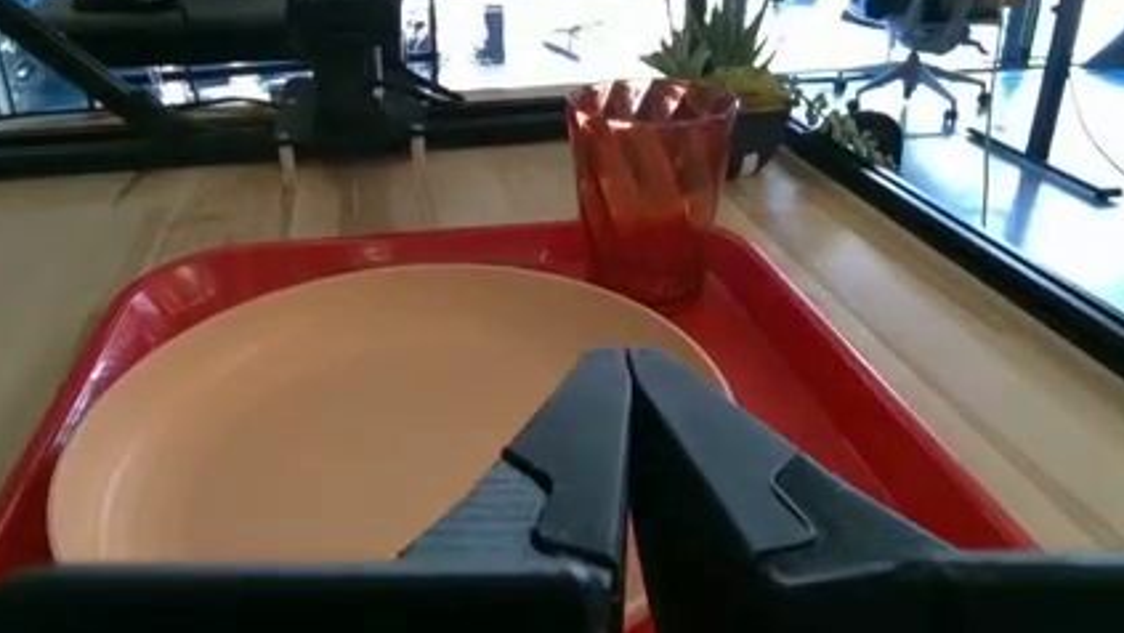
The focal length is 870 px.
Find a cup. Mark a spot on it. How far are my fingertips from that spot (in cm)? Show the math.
Where the fingertips would meet: at (626, 383), depth: about 10.9 cm
Cup: at (636, 136), depth: about 45.6 cm
Ahead = object depth - fingertip depth = 45.6 - 10.9 = 34.7 cm
Right of the fingertips: about 3.9 cm
Down from the fingertips: about -7.0 cm
Total distance = sqrt(ahead^2 + right^2 + down^2) = sqrt(34.7^2 + 3.9^2 + (-7.0)^2) = 35.6 cm
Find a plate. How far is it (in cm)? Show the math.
Location: (312, 421)
Opposite edges: (48, 520), (661, 316)
Span in the image = sqrt((661 - 48)^2 + (520 - 316)^2) = 646 px
Physical span: about 25.7 cm
Distance = focal length * physical span / span in the image = 870 * 25.7 / 646 = 34.6 cm
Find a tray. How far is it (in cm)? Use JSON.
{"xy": [803, 379], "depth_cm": 41.9}
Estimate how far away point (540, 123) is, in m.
0.769
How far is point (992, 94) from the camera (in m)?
3.523
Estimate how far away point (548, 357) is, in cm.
43.2
